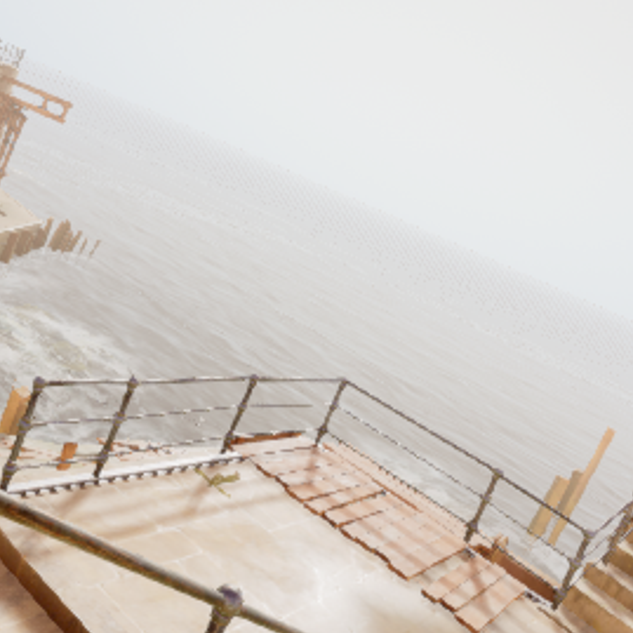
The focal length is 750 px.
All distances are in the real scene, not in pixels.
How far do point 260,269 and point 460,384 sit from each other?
75.6 ft

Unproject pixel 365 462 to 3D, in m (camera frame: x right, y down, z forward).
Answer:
(0.61, 1.86, 10.47)

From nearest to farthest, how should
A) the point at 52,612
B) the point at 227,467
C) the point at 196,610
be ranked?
the point at 52,612 → the point at 196,610 → the point at 227,467

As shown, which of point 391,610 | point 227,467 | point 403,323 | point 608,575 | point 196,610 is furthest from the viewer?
point 403,323

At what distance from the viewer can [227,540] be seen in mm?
7038

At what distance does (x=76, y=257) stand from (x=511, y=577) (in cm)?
3753

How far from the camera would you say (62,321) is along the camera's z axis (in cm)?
3350

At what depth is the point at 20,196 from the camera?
56118mm

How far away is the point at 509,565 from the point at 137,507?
199 inches

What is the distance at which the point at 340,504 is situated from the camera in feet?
28.8

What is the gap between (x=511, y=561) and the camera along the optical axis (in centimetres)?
982

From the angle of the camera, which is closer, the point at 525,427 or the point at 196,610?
the point at 196,610

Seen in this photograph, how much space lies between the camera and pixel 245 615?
2935 millimetres

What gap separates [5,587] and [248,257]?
2872 inches

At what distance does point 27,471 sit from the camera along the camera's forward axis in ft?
51.4

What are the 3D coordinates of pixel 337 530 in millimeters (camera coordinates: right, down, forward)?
(183, 2159, 8266)

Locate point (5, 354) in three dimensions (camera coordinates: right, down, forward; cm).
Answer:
(-1081, 115, 2584)

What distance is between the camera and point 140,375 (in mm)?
30650

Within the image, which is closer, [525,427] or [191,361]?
[191,361]

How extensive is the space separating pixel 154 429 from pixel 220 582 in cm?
2109

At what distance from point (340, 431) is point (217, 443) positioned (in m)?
9.48

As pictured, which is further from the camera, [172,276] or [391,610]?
[172,276]

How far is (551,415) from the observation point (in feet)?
217
